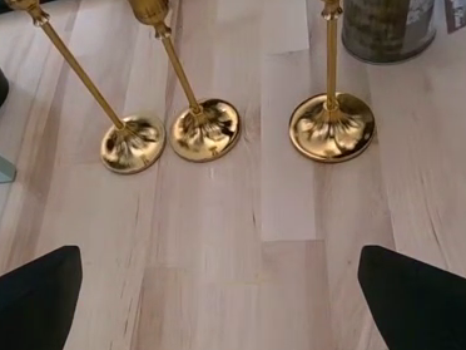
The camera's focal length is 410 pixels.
**Say someone nudges the candle stick holder at <132, 144> straight away from the middle of the picture. Would it slide right or left?**
left

**Which side border of the image, right or left, has more space between it and the candle stick holder at <132, 144>?**
right

